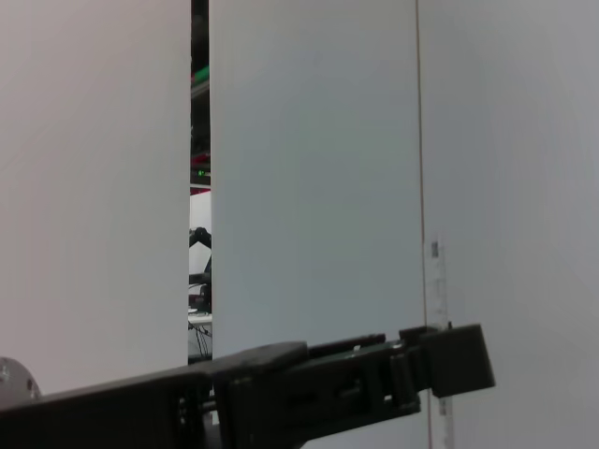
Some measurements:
(1) Please compare the point at (270, 194) and the point at (527, 434) and say which is nearer to the camera.
Solution: the point at (527, 434)
(2) Measure the straight-line distance from the point at (459, 83) to the point at (550, 198).
Solution: approx. 5 in
(3) The point at (270, 194) and the point at (527, 434): distance?
Solution: approx. 16 in
(4) Could you figure out which of the point at (550, 198) and the point at (459, 83) is farther away?
Solution: the point at (459, 83)
(5) Camera-to-point at (408, 184) range?
Solution: approx. 21 in
(6) Compute the depth of the point at (27, 323) in camera coordinates.
Solution: approx. 27 in
